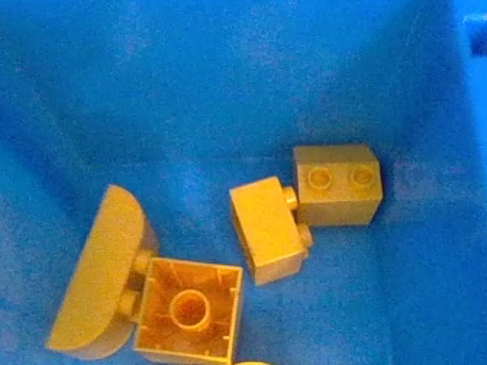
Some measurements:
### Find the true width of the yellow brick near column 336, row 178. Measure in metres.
0.032 m

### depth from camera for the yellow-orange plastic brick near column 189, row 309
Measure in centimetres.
19.3 cm

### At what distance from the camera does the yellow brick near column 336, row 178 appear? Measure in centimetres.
21.7 cm

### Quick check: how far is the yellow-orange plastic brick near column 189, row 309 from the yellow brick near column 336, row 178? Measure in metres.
0.075 m

